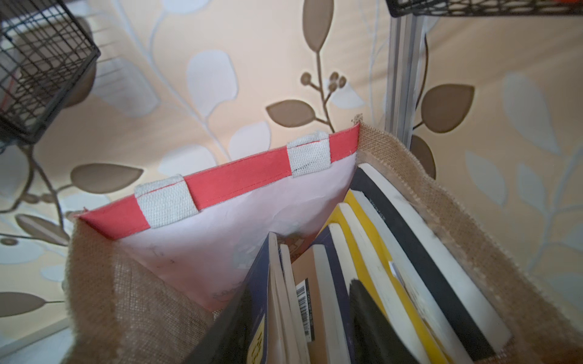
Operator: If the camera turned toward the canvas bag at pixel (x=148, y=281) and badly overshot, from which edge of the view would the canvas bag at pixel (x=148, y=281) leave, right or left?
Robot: right
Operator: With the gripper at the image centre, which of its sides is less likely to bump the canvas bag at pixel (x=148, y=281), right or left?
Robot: right
